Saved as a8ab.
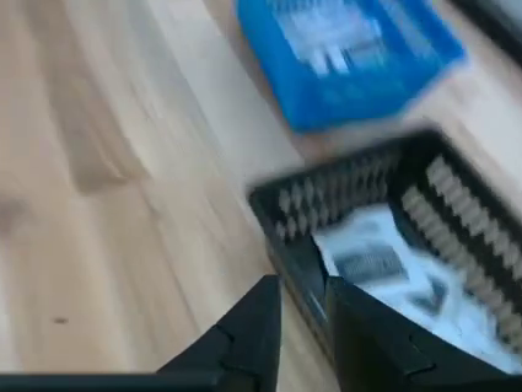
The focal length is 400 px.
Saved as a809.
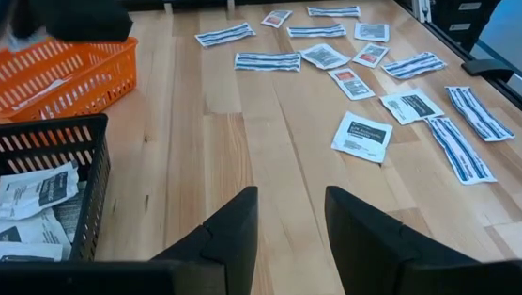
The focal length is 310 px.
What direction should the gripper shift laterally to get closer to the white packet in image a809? Right
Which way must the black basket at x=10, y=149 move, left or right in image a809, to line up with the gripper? Right
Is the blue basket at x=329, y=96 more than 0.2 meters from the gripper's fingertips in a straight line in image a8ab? No
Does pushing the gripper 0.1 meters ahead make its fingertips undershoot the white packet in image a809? Yes
